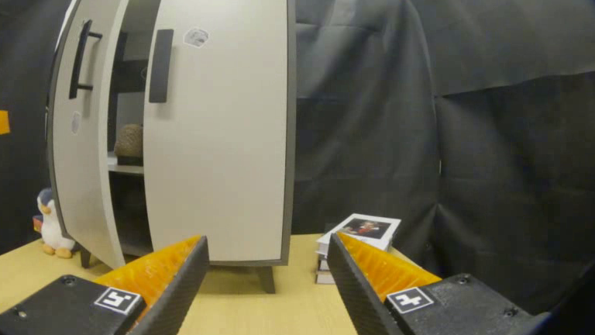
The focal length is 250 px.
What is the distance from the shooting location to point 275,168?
43.8cm

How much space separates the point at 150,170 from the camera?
37.8cm

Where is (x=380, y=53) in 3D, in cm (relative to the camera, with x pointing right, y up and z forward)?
(39.2, 56.3, 96.8)

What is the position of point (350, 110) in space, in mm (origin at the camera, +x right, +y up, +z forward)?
(225, 262, 989)

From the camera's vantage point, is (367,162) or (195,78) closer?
(195,78)

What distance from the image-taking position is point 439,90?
37.67 inches

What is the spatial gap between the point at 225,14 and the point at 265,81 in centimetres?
17.0

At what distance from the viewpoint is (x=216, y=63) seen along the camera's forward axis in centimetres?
37.4

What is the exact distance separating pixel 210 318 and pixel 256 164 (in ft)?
1.16

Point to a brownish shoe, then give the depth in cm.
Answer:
[128, 142], 37.2 cm

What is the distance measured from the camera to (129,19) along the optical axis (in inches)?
17.72

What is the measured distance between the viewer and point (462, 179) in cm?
94.6

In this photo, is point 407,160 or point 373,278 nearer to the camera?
point 373,278

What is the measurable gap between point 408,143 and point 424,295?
3.552 ft

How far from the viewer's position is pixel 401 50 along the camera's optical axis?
3.178 ft

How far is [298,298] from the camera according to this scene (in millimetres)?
464

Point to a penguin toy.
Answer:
(53, 224)

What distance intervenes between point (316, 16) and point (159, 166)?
3.146 ft
